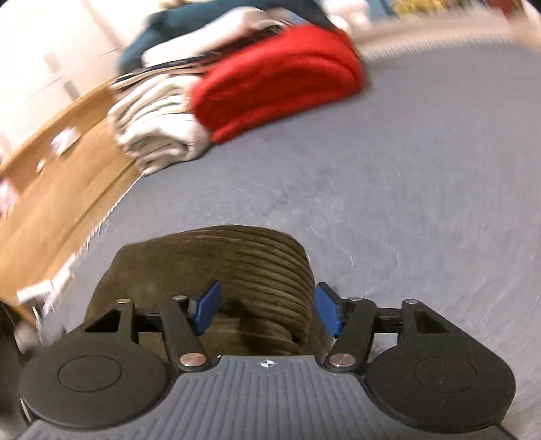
Input: Farther one, point column 207, row 133 or point column 362, row 80?
Output: point column 207, row 133
Input: From point column 207, row 133, how far is point column 362, row 80? Give it in mm.
Output: 597
Input: How far back from the lens is point column 174, row 210? Give it in mm.
Output: 665
Input: depth of point column 433, row 280
Give it in mm.
Output: 206
Input: depth from camera for point column 452, row 378
Give it in mm.
Output: 41
Input: Checking: how far is point column 127, row 381 from my camera right now? Give it in mm.
Output: 44
Input: Can you tell how far point column 298, row 187 is from the camera? Give it in mm.
Output: 440
